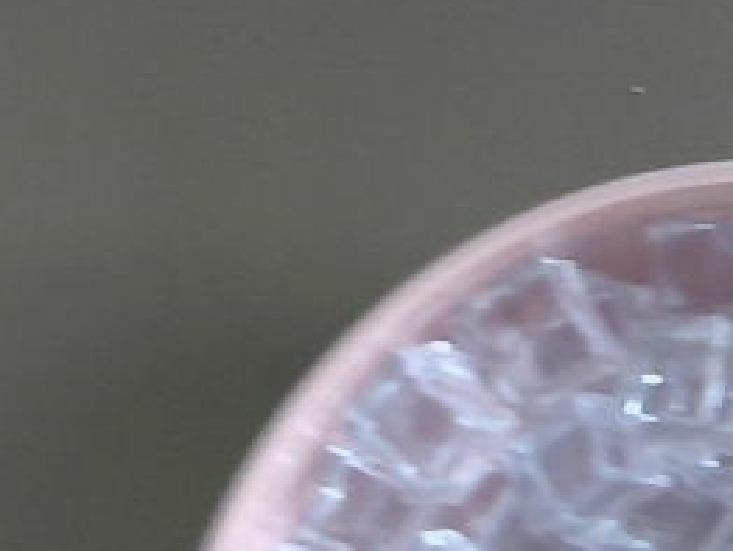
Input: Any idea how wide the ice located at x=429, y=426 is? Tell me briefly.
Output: Something like 2.8 cm.
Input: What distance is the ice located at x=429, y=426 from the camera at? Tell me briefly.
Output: Around 24.3 cm.
